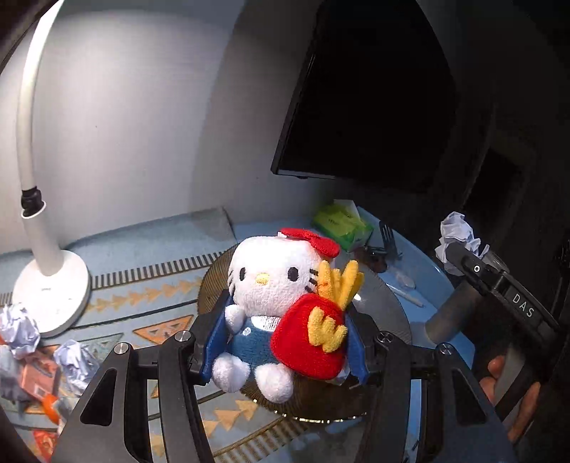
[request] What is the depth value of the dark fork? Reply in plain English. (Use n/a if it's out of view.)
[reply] Seen from the camera, the dark fork lies at a depth of 481 mm.
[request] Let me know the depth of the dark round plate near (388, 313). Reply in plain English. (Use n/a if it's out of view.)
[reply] Relative to the camera, the dark round plate near (388, 313) sits at a depth of 280 mm.
